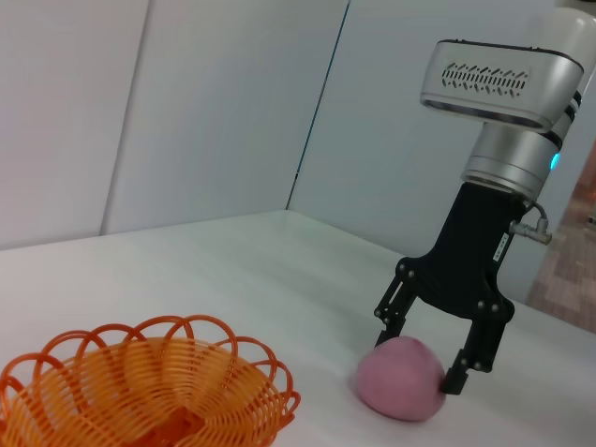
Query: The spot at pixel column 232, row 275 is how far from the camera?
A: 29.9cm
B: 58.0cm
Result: B
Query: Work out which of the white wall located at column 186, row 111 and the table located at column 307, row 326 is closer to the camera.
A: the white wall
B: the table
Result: B
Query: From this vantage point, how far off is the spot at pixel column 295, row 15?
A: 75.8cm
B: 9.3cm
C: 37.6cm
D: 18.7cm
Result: A
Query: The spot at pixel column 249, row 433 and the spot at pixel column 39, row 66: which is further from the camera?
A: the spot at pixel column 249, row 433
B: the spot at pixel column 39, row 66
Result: B
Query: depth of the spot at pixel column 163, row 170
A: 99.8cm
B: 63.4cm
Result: B
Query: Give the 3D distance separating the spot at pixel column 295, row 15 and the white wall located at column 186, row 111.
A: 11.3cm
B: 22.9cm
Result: B
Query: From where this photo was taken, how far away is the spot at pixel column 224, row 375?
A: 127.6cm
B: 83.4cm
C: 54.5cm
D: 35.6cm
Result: D
